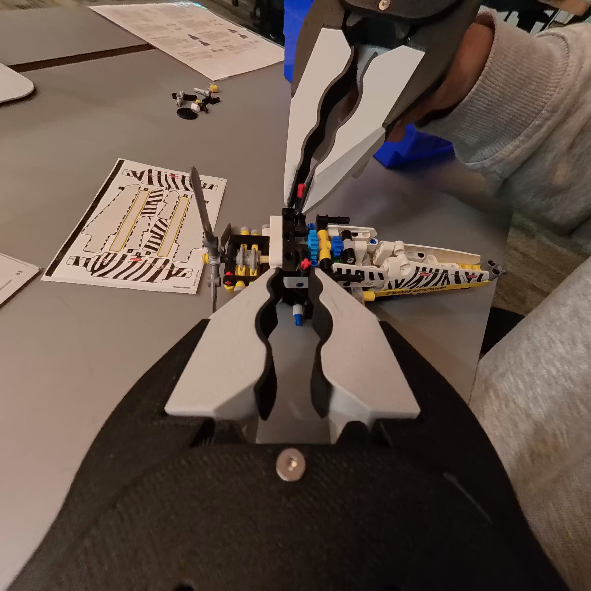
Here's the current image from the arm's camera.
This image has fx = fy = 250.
The estimated depth of the spot at column 488, row 249 from the camera is 11 inches.
Seen from the camera, the spot at column 471, row 230 lies at a depth of 12 inches.
The distance from the camera to the spot at column 251, row 2 comes out to 113 inches.
From the lens, the spot at column 537, row 278 is about 55 inches away.
